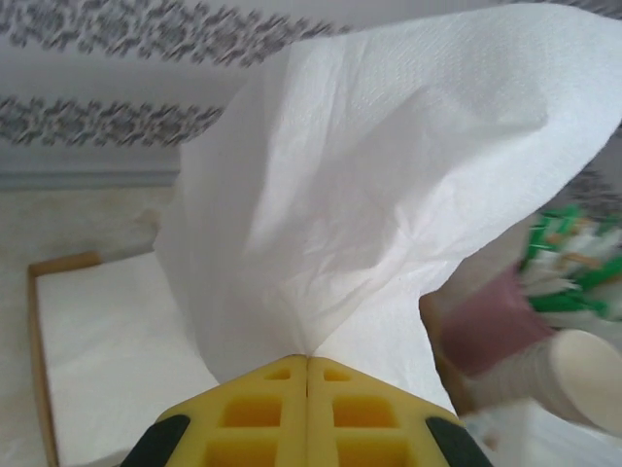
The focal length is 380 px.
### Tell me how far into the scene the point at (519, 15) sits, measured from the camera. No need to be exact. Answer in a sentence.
I'd say 11cm.

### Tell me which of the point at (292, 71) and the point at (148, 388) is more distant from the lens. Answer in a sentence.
The point at (148, 388) is deeper.

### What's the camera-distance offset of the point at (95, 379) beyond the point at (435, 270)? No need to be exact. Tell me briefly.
Looks like 23cm.

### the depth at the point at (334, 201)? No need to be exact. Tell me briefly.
Maybe 11cm.

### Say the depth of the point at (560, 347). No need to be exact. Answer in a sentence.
I'd estimate 33cm.

